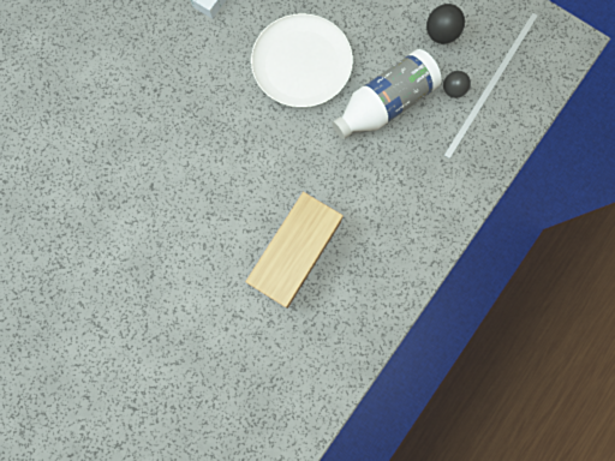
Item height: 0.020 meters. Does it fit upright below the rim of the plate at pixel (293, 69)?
No.
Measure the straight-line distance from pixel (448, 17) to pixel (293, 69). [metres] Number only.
0.239
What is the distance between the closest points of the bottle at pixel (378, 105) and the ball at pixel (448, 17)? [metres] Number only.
0.044
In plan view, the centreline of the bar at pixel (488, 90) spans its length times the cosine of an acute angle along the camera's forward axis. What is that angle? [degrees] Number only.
35
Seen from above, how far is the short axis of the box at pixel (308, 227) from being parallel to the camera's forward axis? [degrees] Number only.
58
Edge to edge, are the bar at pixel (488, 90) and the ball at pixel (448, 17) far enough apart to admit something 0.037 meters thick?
Yes.
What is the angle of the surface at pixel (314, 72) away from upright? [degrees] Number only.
90
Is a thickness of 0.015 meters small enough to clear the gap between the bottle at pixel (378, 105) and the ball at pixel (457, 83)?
No.
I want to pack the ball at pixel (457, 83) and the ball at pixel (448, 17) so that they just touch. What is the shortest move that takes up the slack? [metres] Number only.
0.047
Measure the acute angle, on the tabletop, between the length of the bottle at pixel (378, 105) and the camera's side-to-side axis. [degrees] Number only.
36
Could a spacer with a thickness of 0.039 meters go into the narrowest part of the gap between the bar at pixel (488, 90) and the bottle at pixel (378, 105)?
Yes.
